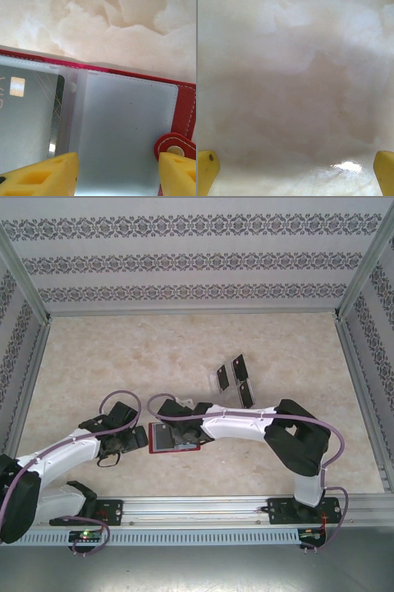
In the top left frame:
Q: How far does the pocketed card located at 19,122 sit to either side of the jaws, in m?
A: Left: 0.062 meters
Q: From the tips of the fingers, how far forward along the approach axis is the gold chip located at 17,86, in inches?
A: 0.9 inches
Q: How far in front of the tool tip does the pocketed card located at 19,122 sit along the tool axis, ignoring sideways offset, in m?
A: 0.015 meters
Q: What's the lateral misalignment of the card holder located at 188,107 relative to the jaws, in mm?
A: Right: 43 millimeters
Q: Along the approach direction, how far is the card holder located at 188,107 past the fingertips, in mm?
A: 18 millimeters
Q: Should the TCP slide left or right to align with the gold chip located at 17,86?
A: Left
